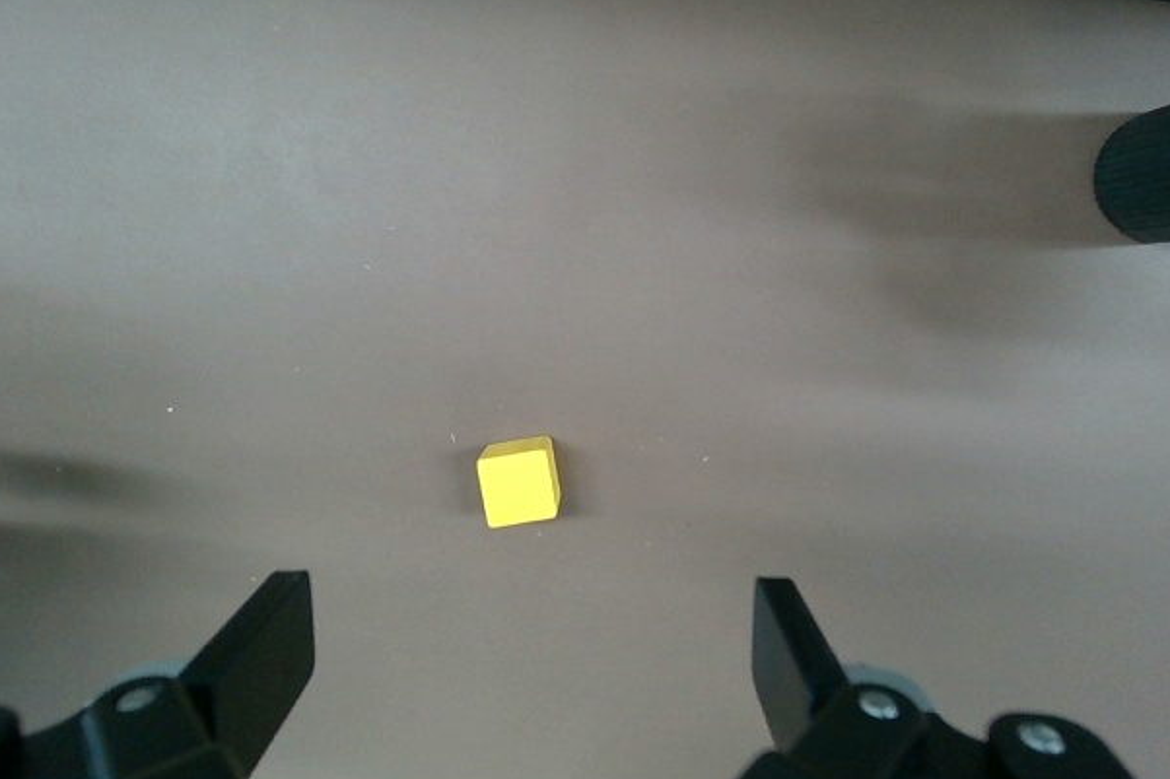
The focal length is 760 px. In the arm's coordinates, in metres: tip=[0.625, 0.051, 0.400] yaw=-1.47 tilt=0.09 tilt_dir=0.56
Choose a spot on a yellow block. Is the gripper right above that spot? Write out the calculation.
Yellow block: pixel (517, 473)
Going straight down, the gripper lands at: (592, 383)
Gap right in the picture ≈ -0.051 m
Gap up in the picture ≈ -0.055 m
Picture right, in the arm's axes = (cos(yaw), sin(yaw)) = (cos(-1.47), sin(-1.47)) = (0.101, -0.995)
Picture up, in the arm's axes = (-sin(yaw), cos(yaw)) = (0.995, 0.101)
Move = gap right · picture right + gap up · picture up = -0.051 · (0.101, -0.995) + (-0.055) · (0.995, 0.101) = (-0.060, 0.045) m
Goal = tip + move = (0.625, 0.051) + (-0.060, 0.045) = (0.565, 0.096) m
Distance to move = √((-0.060)² + 0.045²) = 0.075 m
Lined up (within 0.02 m)? 0.075 ≥ 0.02, so no
